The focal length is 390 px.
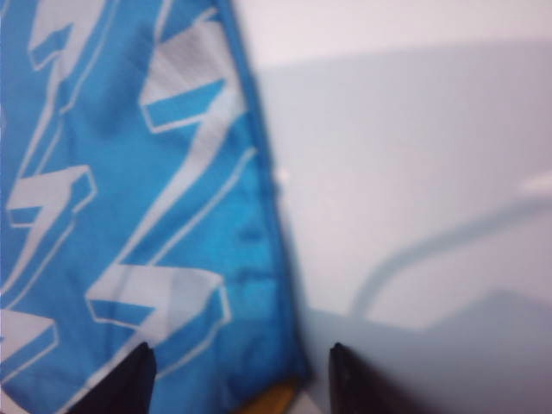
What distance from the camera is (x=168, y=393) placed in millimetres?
146

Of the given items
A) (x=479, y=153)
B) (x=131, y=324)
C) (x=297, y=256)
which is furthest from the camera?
(x=131, y=324)

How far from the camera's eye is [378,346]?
103 mm

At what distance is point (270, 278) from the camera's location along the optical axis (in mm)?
117

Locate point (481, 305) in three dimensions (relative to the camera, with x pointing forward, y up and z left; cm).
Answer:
(8.7, -2.2, -4.5)

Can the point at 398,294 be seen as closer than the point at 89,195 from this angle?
Yes

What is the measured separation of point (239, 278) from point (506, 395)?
0.245ft

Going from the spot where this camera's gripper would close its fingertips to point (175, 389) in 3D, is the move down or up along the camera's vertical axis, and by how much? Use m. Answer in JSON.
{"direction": "down", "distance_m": 0.030}

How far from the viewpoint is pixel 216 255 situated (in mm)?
127

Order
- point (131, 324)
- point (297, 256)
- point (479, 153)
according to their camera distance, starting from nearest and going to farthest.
point (479, 153), point (297, 256), point (131, 324)

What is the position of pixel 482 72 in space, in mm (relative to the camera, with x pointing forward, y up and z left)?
(83, 28, -42)

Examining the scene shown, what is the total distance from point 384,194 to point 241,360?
69mm

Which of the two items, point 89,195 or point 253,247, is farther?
point 89,195

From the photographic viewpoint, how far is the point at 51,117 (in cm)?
18.0

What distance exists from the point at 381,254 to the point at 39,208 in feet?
0.571

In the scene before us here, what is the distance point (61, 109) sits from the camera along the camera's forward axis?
0.174m

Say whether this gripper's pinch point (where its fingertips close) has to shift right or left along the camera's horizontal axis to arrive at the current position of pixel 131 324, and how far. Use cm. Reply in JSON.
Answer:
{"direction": "left", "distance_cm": 5.2}

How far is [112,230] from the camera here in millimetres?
161

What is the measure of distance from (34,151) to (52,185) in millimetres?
22

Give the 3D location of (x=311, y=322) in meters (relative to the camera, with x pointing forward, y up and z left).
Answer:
(0.114, -0.034, -0.009)

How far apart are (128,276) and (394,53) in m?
0.127

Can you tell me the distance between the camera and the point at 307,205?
110mm

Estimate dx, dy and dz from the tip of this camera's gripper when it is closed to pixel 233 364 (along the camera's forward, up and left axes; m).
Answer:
(0.030, -0.014, 0.006)

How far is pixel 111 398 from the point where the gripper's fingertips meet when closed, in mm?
30

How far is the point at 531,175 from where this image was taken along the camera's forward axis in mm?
80

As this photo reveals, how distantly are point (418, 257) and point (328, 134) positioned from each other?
0.039m

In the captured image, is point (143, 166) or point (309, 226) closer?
point (309, 226)
